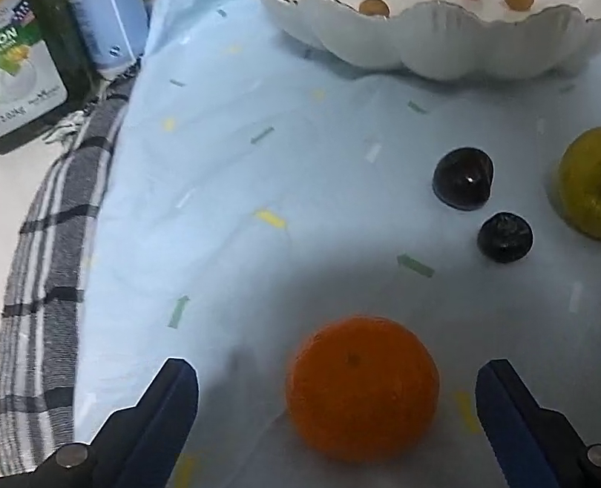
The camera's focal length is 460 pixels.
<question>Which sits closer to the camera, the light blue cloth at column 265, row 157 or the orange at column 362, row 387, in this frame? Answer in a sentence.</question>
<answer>Of the light blue cloth at column 265, row 157 and the orange at column 362, row 387, the camera is closer to the orange.</answer>
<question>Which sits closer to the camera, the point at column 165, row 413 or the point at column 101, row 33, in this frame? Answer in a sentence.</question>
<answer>Of the point at column 165, row 413 and the point at column 101, row 33, the camera is closer to the point at column 165, row 413.</answer>
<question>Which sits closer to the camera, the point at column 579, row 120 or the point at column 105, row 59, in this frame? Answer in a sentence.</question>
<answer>Of the point at column 579, row 120 and the point at column 105, row 59, the camera is closer to the point at column 579, row 120.</answer>
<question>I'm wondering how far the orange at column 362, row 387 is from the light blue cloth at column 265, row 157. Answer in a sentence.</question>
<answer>The segment joining the light blue cloth at column 265, row 157 and the orange at column 362, row 387 has a length of 5.7 in.</answer>
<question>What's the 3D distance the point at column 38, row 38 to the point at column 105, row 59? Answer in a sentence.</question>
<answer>The vector from the point at column 38, row 38 to the point at column 105, row 59 has a length of 2.8 in.</answer>
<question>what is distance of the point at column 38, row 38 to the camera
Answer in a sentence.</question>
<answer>In camera coordinates, the point at column 38, row 38 has a depth of 10.6 in.</answer>
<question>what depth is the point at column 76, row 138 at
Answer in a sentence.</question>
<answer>The point at column 76, row 138 appears at a camera distance of 10.6 in.</answer>
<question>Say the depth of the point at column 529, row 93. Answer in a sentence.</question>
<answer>The range from the camera to the point at column 529, row 93 is 9.5 in.</answer>
